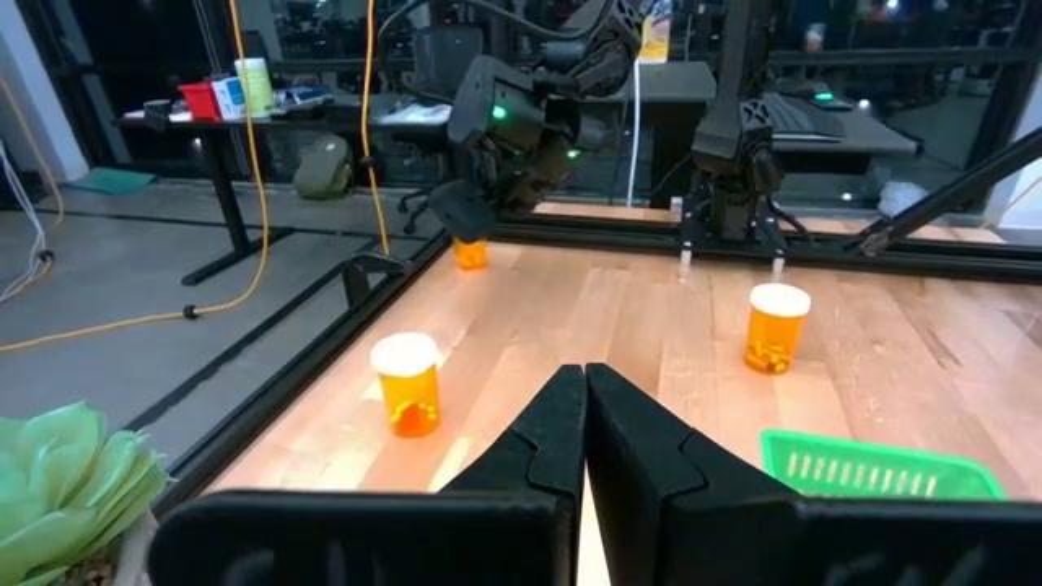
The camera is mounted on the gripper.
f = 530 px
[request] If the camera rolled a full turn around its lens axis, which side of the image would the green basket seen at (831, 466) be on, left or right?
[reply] Right
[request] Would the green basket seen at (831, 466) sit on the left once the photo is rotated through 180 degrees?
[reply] Yes
